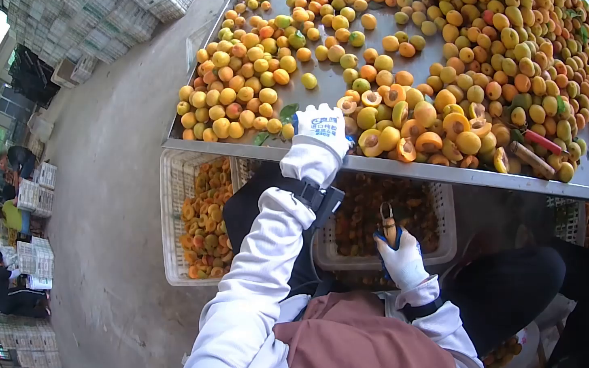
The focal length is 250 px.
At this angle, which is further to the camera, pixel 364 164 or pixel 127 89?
pixel 127 89

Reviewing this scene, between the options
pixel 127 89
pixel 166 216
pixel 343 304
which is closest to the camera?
pixel 343 304

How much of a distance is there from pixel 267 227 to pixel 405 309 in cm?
28.9

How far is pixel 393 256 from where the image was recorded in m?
0.393

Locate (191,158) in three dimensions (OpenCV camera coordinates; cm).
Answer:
(-43.1, -10.2, 97.9)

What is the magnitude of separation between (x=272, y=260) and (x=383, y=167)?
24.1 cm

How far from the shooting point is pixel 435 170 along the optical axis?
1.218 ft

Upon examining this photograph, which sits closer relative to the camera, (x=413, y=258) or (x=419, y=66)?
(x=413, y=258)

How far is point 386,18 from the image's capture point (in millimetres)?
526

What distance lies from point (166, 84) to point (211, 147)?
1.209 metres

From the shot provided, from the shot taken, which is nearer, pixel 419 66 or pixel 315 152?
pixel 315 152

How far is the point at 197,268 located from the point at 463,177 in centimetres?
80.6

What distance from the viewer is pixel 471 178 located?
34.8 centimetres

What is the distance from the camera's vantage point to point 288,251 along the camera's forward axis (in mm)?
358

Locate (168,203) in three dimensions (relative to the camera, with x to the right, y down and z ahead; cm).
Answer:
(-47.1, 8.1, 84.3)

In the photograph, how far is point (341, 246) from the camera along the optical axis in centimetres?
76.1

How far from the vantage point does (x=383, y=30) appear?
532mm

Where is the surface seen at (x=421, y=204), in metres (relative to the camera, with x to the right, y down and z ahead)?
(0.383, 0.066, 0.678)

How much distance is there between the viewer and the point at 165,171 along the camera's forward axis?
0.871m

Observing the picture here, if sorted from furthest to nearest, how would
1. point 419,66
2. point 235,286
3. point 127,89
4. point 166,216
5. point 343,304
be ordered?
point 127,89 → point 166,216 → point 419,66 → point 343,304 → point 235,286

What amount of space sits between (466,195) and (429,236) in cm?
21.5

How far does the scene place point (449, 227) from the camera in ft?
1.668

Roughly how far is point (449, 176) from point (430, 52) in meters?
0.332
